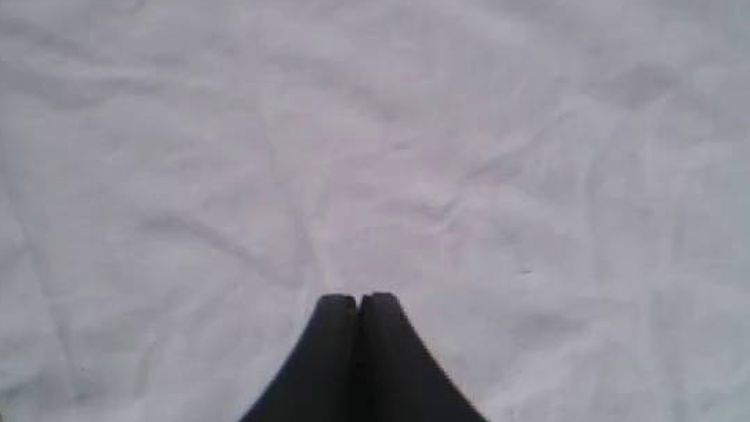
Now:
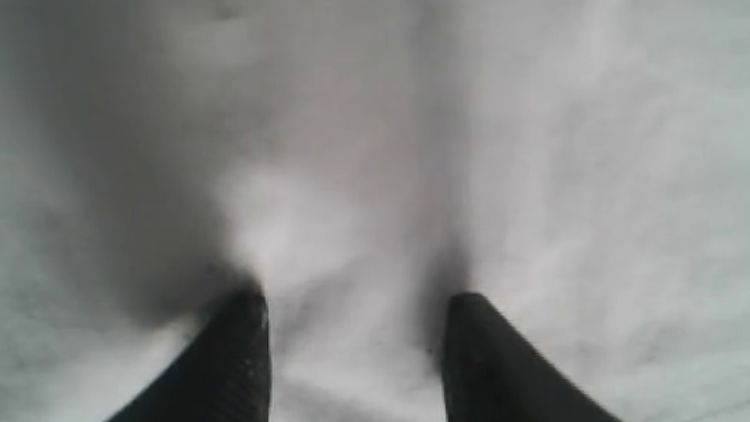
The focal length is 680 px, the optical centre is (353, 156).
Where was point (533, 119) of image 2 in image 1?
[656, 255]
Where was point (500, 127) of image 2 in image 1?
[646, 260]
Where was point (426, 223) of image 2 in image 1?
[626, 298]
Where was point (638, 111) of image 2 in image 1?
[689, 249]
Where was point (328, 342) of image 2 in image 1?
[597, 351]
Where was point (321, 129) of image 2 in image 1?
[589, 266]
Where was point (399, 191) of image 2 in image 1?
[616, 287]
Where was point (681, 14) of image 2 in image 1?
[696, 215]
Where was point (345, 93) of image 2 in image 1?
[595, 252]
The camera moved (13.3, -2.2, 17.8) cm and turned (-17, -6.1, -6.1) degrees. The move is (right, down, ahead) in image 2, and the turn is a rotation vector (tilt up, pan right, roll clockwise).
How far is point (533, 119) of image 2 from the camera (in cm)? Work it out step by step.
Match in image 1: (656, 255)
Lens distortion: small
Corrected for the turn = (656, 255) rotated by (17, 6.1, 6.1) degrees = (743, 89)
Parallax in x = 743 - 533 = 210 px
Pixels from centre = 743 - 353 = 390 px
Depth = (focal length * move right - pixels from centre * move ahead) / parallax = (680 * 13.3 - 390 * 17.8) / 210 = (9044 - 6942) / 210 = 2102 / 210 = 10.0 cm
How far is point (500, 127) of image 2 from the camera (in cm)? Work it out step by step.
Match in image 1: (646, 260)
Lens distortion: small
Corrected for the turn = (646, 260) rotated by (17, 6.1, 6.1) degrees = (731, 93)
Parallax in x = 731 - 500 = 231 px
Pixels from centre = 731 - 353 = 378 px
Depth = (focal length * move right - pixels from centre * move ahead) / parallax = (680 * 13.3 - 378 * 17.8) / 231 = (9044 - 6728.4) / 231 = 2315.6 / 231 = 10.0 cm
